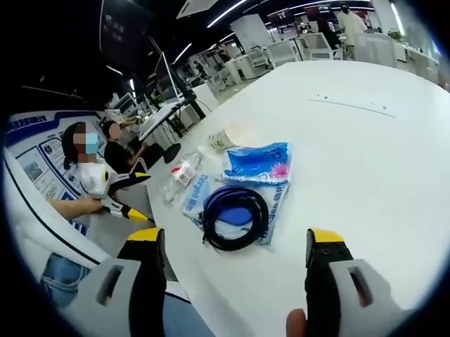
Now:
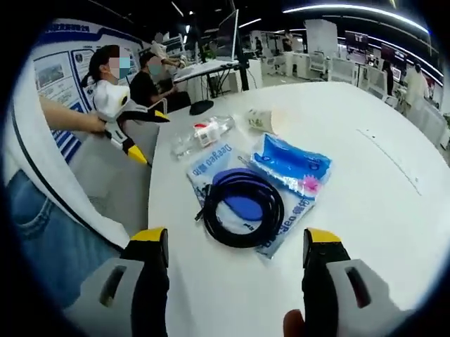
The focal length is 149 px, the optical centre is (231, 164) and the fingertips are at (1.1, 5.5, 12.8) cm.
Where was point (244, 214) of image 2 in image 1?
[236, 221]
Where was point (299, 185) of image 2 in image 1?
[271, 177]
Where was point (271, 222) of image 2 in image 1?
[259, 217]
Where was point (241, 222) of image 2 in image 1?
[238, 229]
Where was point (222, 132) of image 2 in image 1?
[196, 165]
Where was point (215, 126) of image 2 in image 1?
[187, 164]
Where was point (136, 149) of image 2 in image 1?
[134, 212]
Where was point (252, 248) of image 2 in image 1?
[254, 243]
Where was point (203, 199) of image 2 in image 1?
[202, 225]
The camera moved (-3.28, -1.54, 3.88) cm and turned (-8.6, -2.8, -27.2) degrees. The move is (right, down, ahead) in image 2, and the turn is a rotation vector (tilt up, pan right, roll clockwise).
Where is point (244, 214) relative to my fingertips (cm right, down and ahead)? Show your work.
Same point in image 1: (236, 221)
Lens distortion: too large to triangulate
Depth by eye ~ 20.2 cm
Right of the camera ~ 1.7 cm
Down from the camera ~ 7.1 cm
Offset = (right, down, depth) - fingertips = (1.7, 7.1, 20.2) - (1.1, 5.5, 12.8) = (0.6, 1.6, 7.4) cm
Is that point where the fingertips would close? no
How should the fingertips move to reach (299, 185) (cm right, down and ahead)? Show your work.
Same point in image 1: (271, 177)
Lens distortion: too large to triangulate
Depth by eye ~ 20.7 cm
Right of the camera ~ 10.3 cm
Down from the camera ~ 3.2 cm
Offset = (right, down, depth) - fingertips = (10.3, 3.2, 20.7) - (1.1, 5.5, 12.8) = (9.2, -2.3, 7.9) cm
Is that point where the fingertips would close? no
